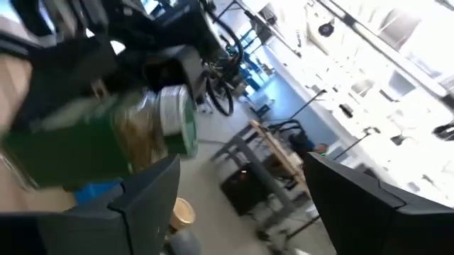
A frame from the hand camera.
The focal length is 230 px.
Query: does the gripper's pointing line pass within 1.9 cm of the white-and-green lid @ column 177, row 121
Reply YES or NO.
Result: NO
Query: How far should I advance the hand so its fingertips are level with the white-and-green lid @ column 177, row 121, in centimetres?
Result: About 2.0 cm
